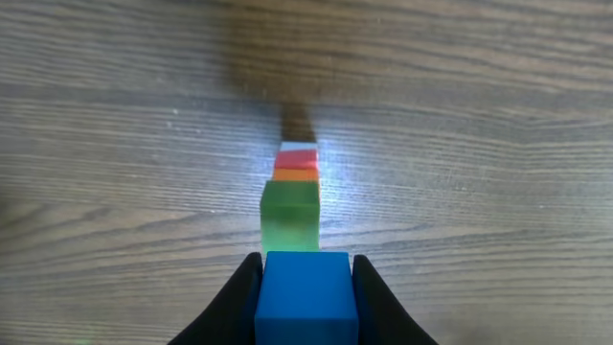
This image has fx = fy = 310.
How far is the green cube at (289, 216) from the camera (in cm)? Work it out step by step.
Actual size ≈ 2.5 cm
Edges: (261, 216), (318, 216)
Size in pixels = 318 − 261 = 57 px
Distance = focal length × actual size ÷ size in pixels = 310 × 2.5 ÷ 57 = 13.6 cm
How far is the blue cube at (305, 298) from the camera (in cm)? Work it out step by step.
Actual size ≈ 2.5 cm
Edges: (259, 298), (353, 298)
Size in pixels = 353 − 259 = 94 px
Distance = focal length × actual size ÷ size in pixels = 310 × 2.5 ÷ 94 = 8.2 cm
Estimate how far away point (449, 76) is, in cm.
21.4
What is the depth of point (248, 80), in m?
0.215
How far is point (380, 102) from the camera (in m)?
0.220
